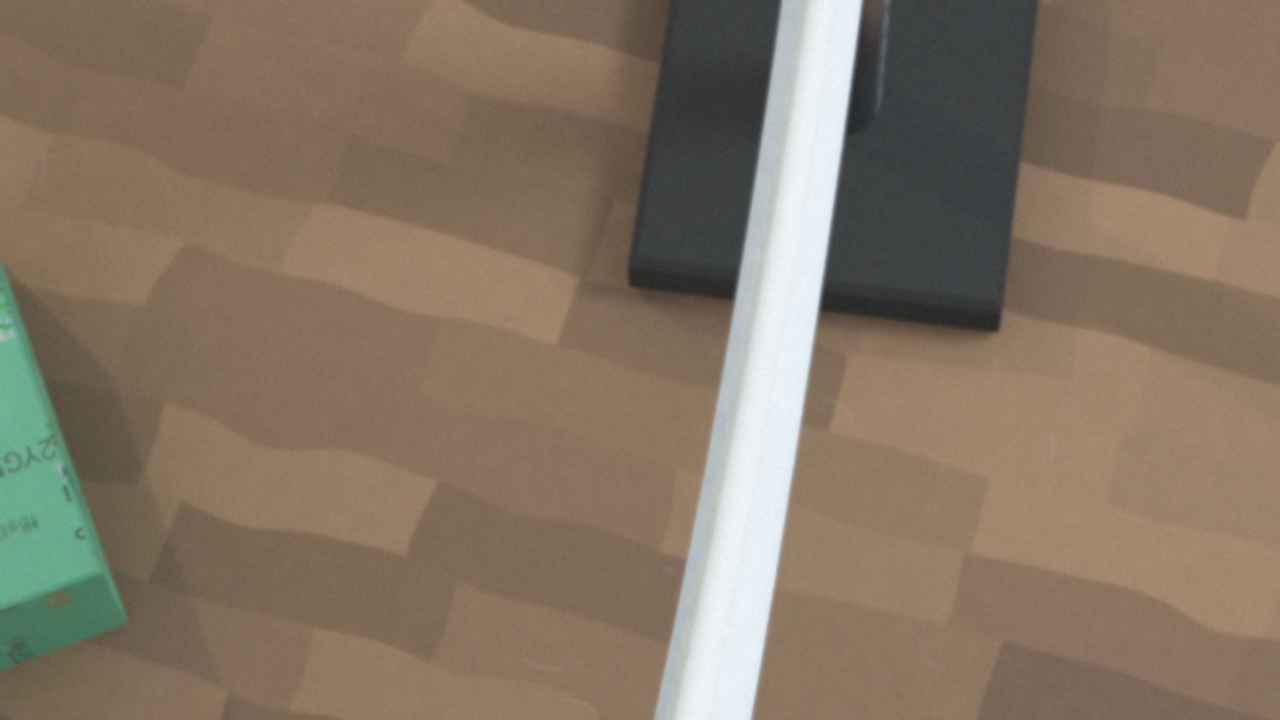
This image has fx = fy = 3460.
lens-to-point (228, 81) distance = 80.5 centimeters
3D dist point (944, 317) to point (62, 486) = 19.7 centimeters
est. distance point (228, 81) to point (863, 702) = 20.9 centimeters
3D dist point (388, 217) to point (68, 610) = 12.1 centimeters
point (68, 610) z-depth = 73.4 centimeters
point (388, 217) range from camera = 79.1 centimeters
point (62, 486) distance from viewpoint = 73.0 centimeters
